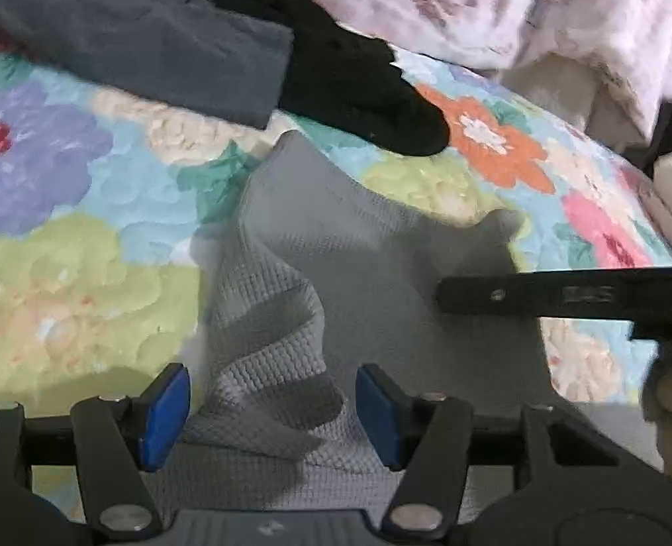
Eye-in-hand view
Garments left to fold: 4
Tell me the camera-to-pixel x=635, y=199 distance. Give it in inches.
23.8 in
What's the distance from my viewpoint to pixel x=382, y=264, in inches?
10.6 in
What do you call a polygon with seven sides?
A heptagon
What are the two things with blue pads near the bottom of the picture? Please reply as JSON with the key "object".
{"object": "gripper fingers"}
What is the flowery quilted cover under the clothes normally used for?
It is normally spread over a bed to keep people warm and to decorate it.
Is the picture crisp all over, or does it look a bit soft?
A bit soft and grainy
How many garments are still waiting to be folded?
4 garments
